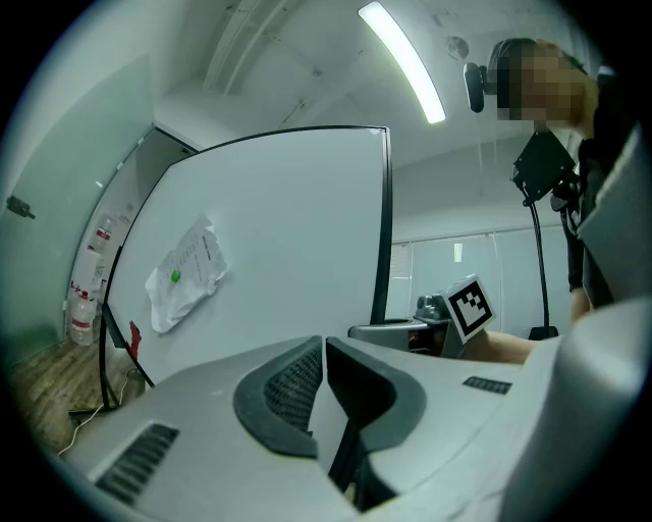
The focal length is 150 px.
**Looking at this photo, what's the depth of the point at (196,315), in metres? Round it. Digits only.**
0.26

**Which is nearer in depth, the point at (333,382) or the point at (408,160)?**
point at (333,382)

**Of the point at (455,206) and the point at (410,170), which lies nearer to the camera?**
point at (455,206)

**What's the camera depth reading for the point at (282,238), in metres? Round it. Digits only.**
0.29

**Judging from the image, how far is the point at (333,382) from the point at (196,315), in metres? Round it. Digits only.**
0.33

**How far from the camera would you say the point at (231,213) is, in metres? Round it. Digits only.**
0.33

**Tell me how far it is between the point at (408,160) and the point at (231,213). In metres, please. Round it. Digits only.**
2.79

